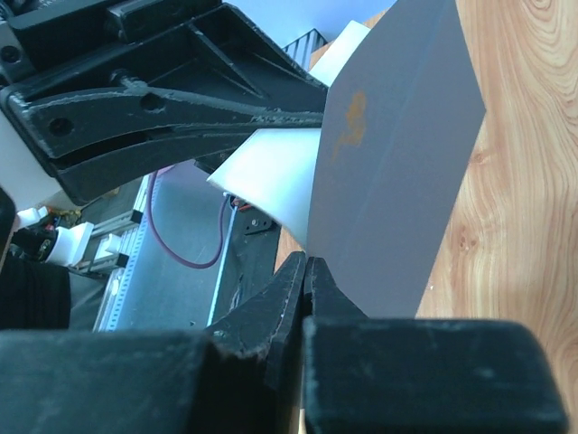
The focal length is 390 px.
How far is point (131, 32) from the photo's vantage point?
0.158 meters

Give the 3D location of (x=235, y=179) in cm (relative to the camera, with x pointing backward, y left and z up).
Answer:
(-15.0, 2.0, 1.4)

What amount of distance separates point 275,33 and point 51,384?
0.822 m

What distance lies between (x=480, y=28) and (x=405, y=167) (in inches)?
15.00

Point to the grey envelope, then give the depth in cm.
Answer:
(391, 181), 17.3 cm

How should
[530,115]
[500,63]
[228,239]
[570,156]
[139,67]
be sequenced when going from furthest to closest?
1. [228,239]
2. [500,63]
3. [530,115]
4. [570,156]
5. [139,67]

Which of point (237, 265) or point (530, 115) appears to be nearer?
point (530, 115)

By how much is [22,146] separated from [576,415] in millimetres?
364

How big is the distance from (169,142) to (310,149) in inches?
2.38

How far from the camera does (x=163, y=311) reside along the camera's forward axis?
71.8cm

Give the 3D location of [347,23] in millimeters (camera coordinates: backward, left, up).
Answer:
(-705, -108, 358)

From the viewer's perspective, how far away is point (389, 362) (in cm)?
3.1

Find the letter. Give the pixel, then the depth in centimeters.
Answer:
(274, 181), 14.7 centimeters

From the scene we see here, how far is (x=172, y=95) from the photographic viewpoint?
0.153 meters

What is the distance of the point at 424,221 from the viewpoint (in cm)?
20.5

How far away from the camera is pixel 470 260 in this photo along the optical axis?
353 mm

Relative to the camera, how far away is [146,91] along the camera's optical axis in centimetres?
15.0

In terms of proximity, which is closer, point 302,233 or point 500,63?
point 302,233

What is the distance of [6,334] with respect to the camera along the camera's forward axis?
3.6 centimetres
